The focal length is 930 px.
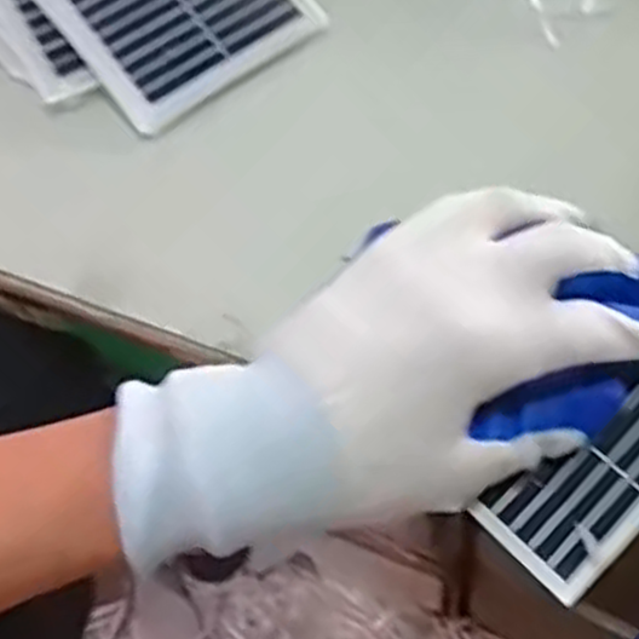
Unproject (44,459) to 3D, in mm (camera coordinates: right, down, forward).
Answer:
(-80, 41, 286)

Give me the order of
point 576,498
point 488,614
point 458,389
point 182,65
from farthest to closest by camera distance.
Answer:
point 488,614 > point 182,65 > point 576,498 > point 458,389

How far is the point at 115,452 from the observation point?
0.277 meters

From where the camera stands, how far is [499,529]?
11.70 inches

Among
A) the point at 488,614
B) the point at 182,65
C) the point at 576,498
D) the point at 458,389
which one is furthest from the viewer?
the point at 488,614

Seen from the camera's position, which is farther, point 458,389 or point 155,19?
point 155,19

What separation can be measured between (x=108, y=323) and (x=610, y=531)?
0.196m

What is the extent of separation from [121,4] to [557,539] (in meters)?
0.287

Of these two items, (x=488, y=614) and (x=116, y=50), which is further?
(x=488, y=614)

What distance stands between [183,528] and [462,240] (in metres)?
0.119

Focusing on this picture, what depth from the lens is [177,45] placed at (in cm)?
40.6

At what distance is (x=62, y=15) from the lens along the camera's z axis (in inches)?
16.03

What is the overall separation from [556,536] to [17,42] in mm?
296

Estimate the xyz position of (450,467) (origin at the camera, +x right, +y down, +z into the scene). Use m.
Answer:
(0.039, 0.044, 0.278)

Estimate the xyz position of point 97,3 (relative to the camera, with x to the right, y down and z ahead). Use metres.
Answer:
(-0.095, -0.136, 0.411)

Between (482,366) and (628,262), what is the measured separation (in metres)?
0.075

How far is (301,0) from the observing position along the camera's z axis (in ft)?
1.331

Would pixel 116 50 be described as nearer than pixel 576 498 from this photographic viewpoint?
No

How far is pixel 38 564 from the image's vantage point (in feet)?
0.892

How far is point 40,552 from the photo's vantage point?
0.271m

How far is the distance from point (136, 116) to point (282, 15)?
0.078 meters

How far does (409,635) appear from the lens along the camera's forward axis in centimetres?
97.8

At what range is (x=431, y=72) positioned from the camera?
69.2 centimetres
